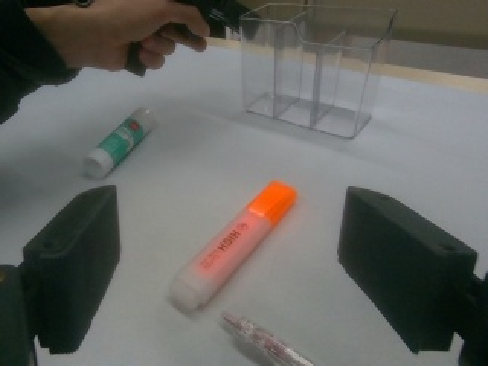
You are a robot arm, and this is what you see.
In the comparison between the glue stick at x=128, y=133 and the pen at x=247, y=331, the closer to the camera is the pen.
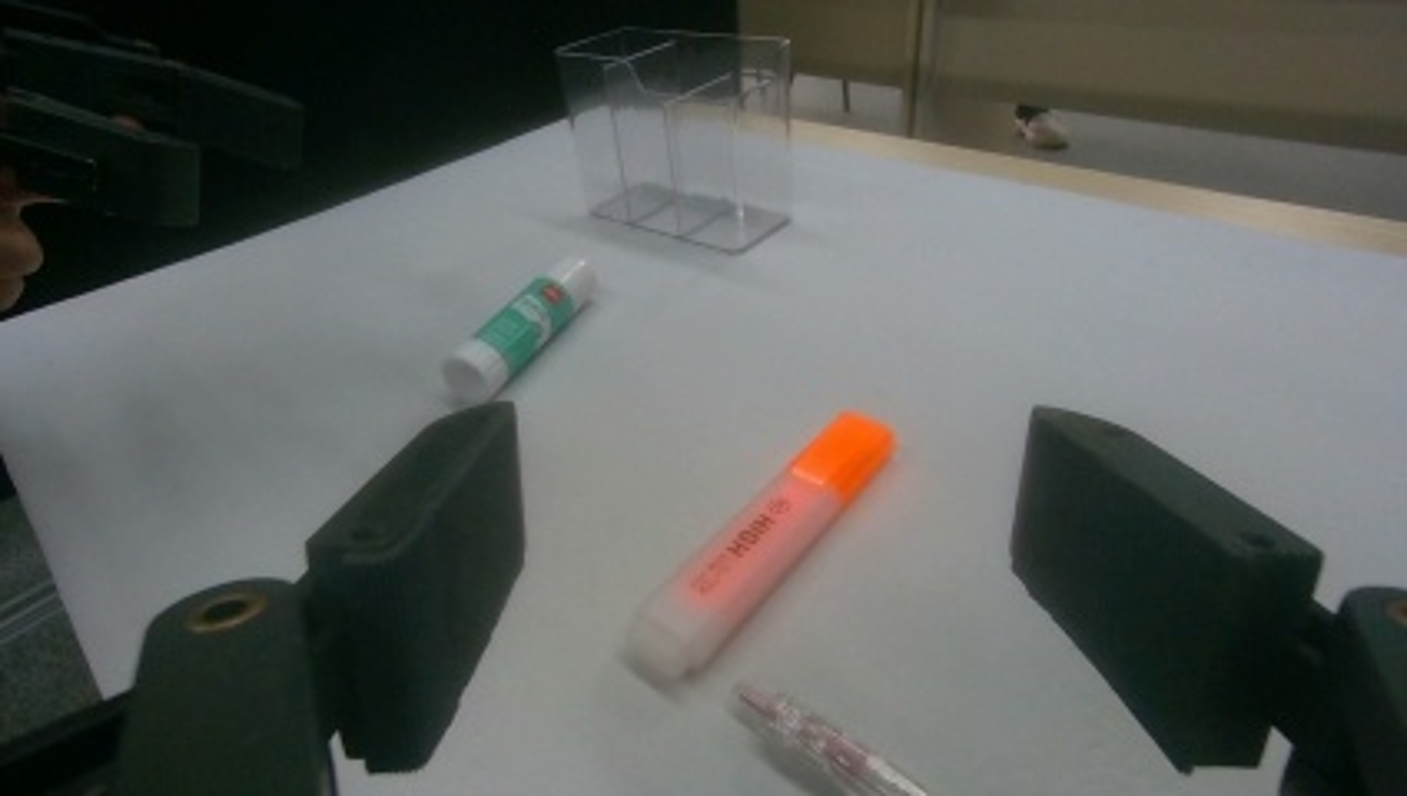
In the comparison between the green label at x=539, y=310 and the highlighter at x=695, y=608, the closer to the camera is the highlighter.
